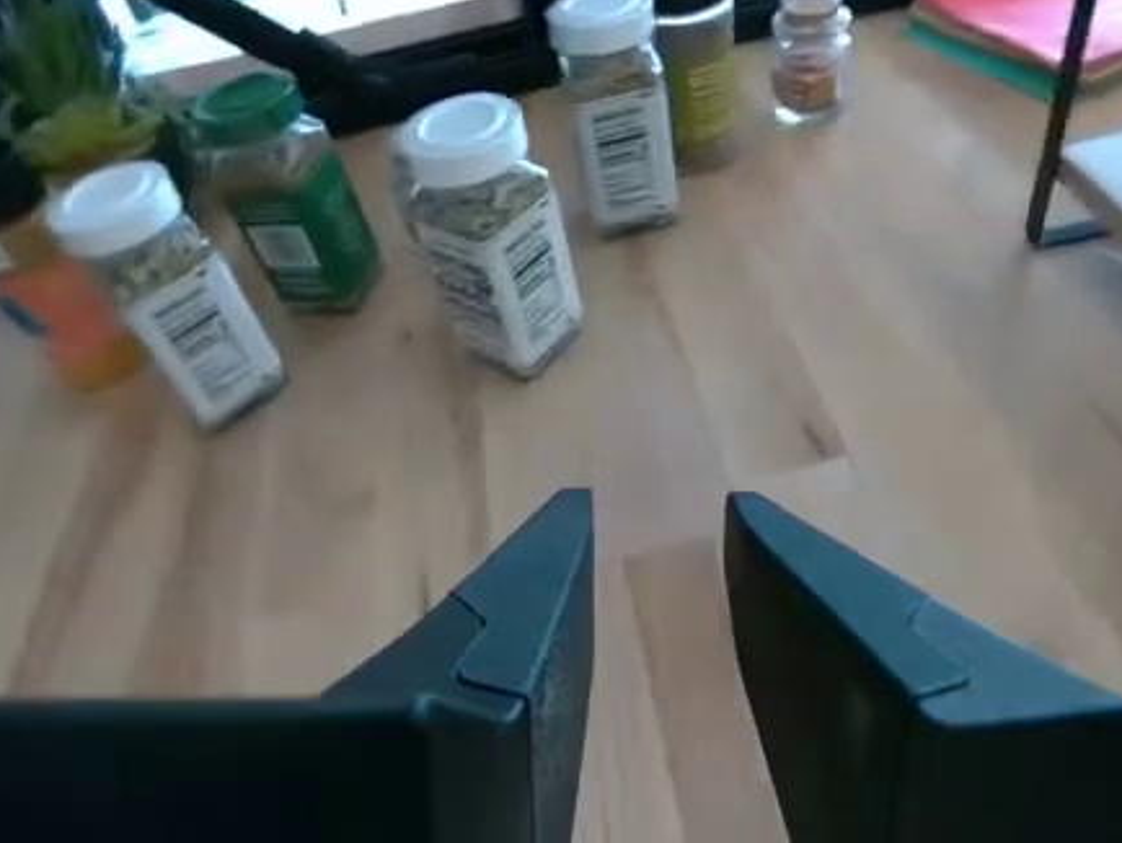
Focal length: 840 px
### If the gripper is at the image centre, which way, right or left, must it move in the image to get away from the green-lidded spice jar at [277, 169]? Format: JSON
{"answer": "right"}

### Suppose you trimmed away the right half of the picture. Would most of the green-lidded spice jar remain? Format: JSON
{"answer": "yes"}

